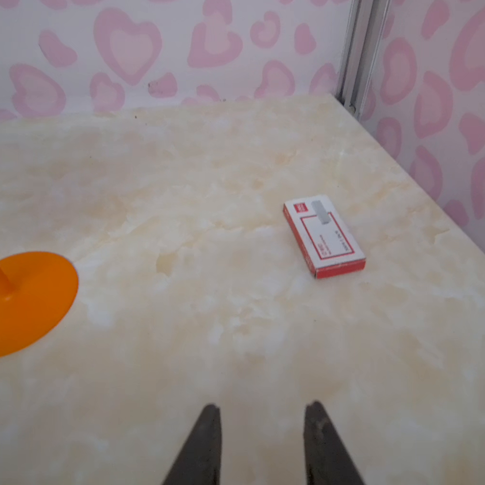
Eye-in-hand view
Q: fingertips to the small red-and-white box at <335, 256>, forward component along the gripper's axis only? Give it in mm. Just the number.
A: 138
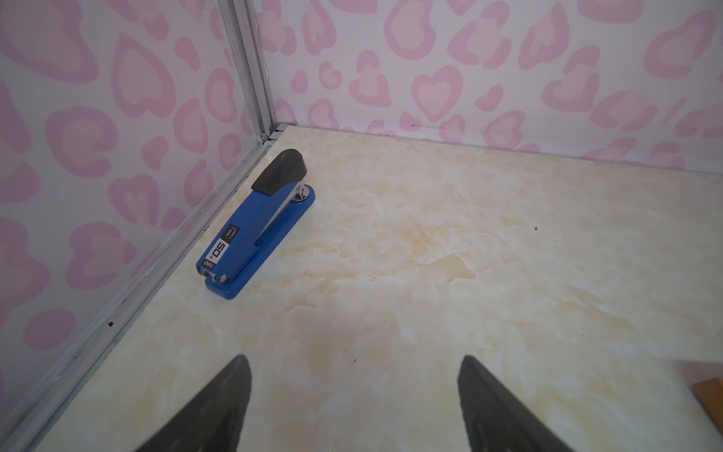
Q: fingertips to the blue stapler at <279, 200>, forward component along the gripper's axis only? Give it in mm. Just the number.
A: 180
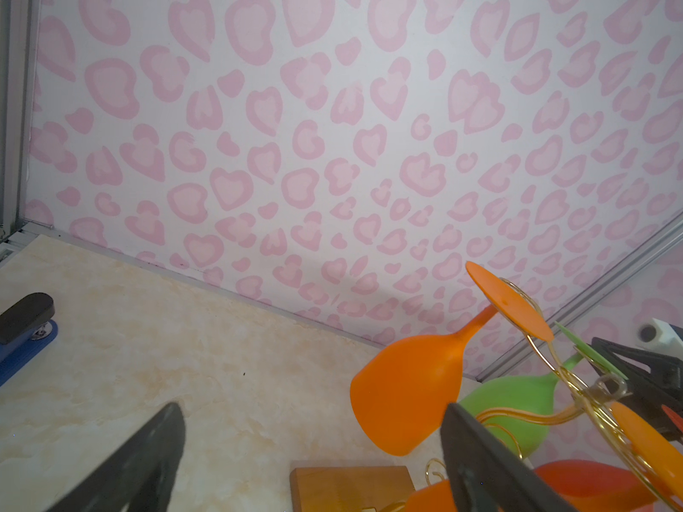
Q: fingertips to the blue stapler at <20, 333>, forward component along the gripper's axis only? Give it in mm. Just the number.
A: 172
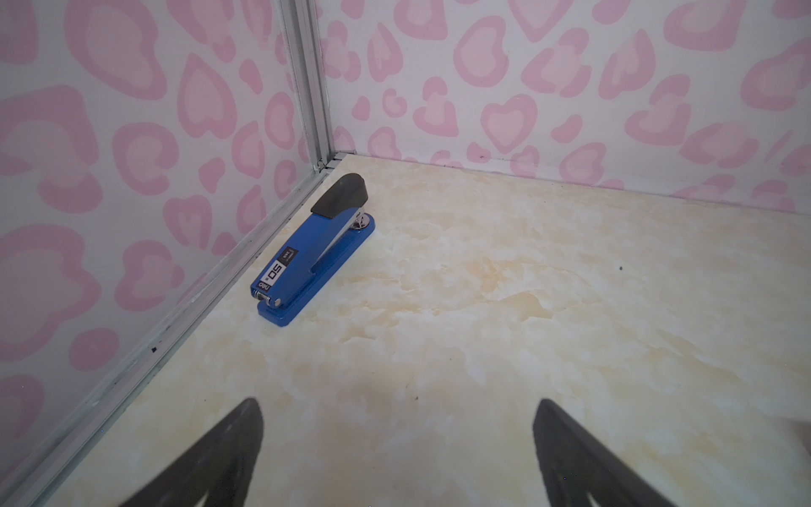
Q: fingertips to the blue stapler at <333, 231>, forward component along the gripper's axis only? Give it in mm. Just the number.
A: 187
